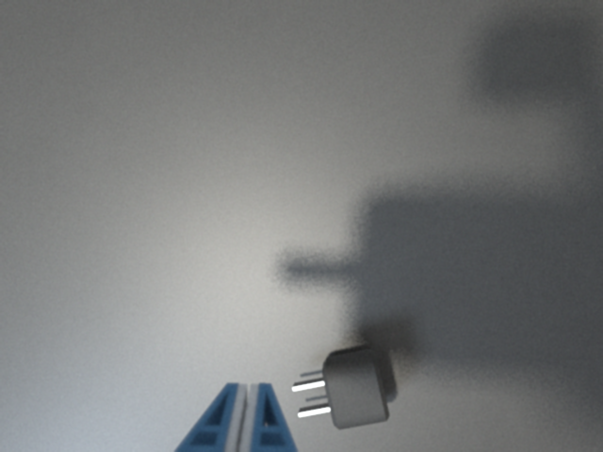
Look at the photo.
Prompt: How far across, left or right, is point <566, 34> from the jaws? (in cm) No need to be exact. Tell me briefly.
Response: 14 centimeters to the right, more or less.

Prompt: Is point <554, 8> on the left or right of the gripper as seen in the photo? Tell me briefly.
Response: Going by the photo, right.

Prompt: how far r the fingers from the charger
(in cm) No need to be exact. Tell me briefly.
Response: The gap is 10 centimeters.

Prompt: How far does point <45, 319> sit to either side of the jaws? (in cm) No need to be exact. Tell me briefly.
Response: Approximately 12 centimeters to the left.

Prompt: How far should the end effector advance along its axis to be level with point <554, 8>? (in cm) No need to be exact. Tell me briefly.
Response: 13 centimeters or so.

Prompt: Tell me how much farther the gripper must advance to line up with point <566, 34>. (in cm) No need to be exact. Tell me briefly.
Response: Close to 12 centimeters.

